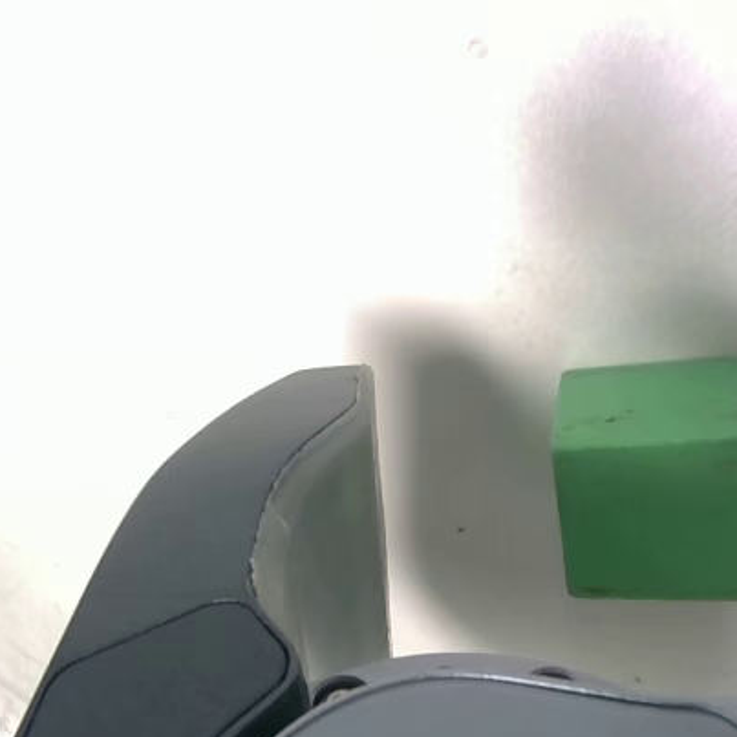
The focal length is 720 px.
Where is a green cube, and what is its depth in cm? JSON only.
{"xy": [661, 443], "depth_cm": 14.2}
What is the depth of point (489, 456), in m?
0.19
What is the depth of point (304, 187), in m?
0.17
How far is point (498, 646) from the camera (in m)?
0.23
